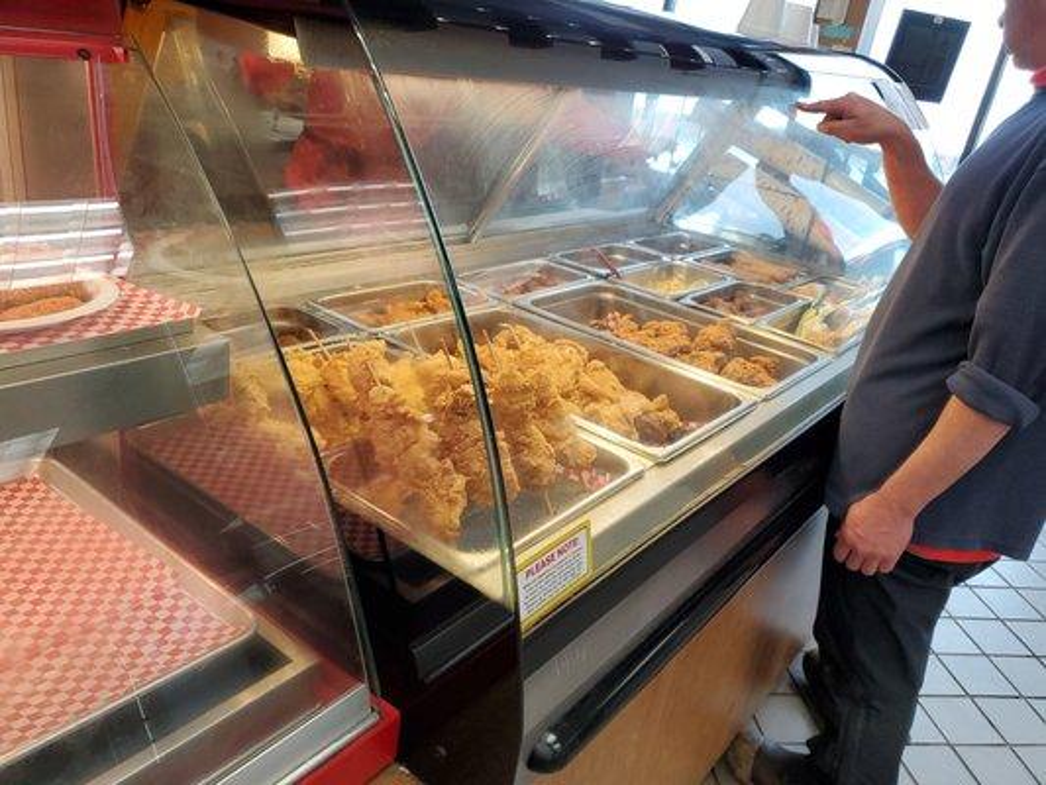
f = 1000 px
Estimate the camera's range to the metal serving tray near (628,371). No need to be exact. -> Approximately 1.37 m.
